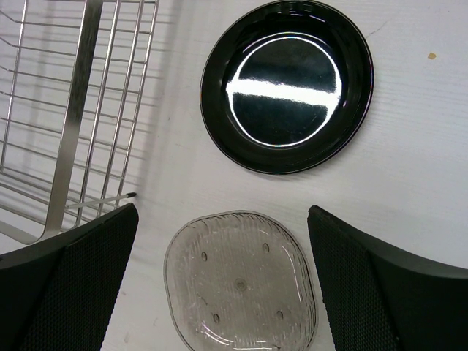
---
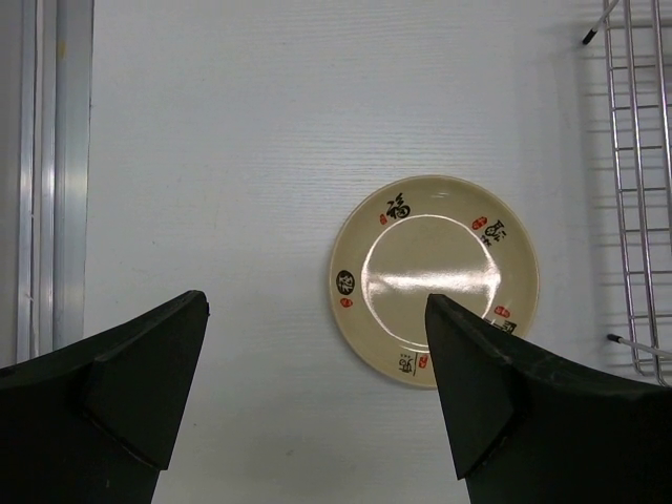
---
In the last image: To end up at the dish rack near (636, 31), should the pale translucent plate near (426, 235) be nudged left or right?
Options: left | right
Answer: right
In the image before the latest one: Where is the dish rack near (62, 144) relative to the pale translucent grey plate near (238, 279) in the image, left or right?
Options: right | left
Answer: left
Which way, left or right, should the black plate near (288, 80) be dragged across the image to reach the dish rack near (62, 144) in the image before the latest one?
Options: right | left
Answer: left
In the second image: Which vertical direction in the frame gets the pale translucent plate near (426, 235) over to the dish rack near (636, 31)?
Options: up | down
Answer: up
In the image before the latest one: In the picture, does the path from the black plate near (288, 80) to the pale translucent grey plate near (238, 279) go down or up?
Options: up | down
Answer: down
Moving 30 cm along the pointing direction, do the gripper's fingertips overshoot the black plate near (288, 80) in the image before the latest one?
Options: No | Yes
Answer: Yes
